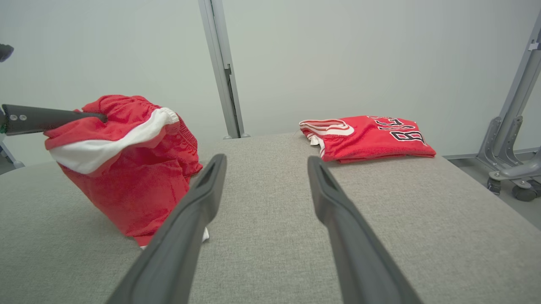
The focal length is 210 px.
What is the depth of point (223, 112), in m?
0.754
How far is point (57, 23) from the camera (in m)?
0.604
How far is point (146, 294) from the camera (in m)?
0.049
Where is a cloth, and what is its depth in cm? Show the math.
Pixel: (128, 159)
Edge pixels: (87, 196), (173, 111)
Apparent size = √((173 − 87)² + (196 − 111)²) = 121 px
Real size ≈ 13.0 cm
Distance from the camera = focal length × real size / apparent size = 210 × 13.0 / 121 = 22.6 cm
